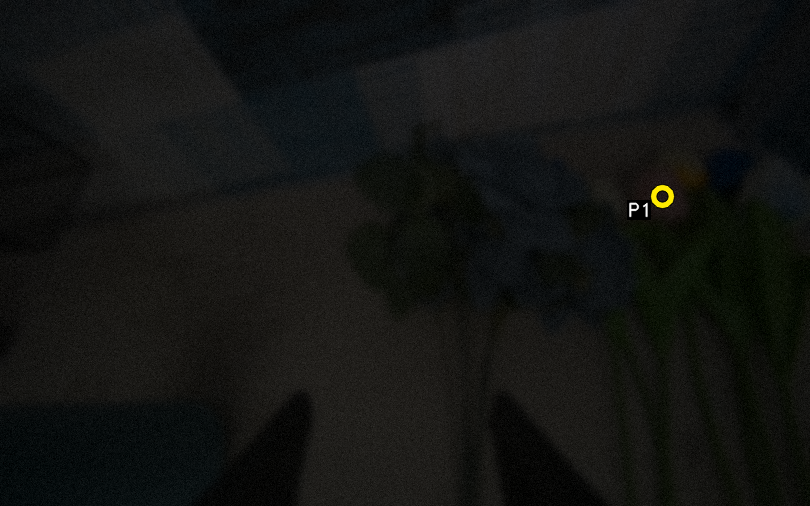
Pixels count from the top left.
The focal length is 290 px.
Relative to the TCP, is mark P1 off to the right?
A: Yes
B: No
A
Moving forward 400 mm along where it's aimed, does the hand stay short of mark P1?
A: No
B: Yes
A
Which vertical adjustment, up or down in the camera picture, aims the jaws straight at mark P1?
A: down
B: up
B
